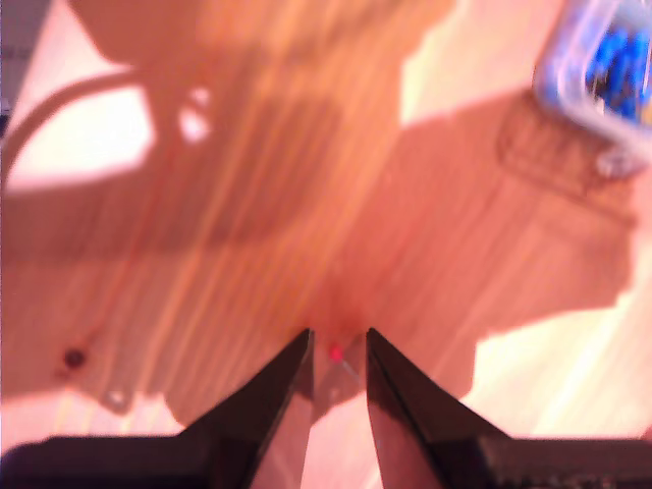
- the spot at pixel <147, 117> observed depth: 111 millimeters
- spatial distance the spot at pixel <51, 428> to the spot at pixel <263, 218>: 84 millimeters
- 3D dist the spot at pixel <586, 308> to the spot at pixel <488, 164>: 57 millimeters
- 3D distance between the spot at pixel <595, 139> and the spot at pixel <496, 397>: 82 millimeters
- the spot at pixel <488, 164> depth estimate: 126 millimeters
